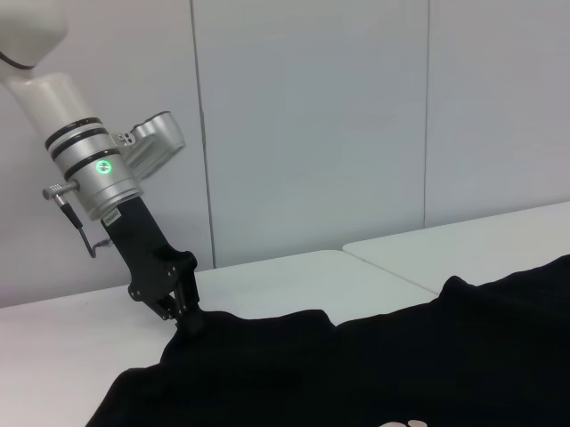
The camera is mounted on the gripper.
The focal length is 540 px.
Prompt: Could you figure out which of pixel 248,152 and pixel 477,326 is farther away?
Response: Pixel 248,152.

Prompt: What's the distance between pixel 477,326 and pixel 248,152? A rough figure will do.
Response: 417 mm.

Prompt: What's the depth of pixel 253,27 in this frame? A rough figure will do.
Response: 771 mm.

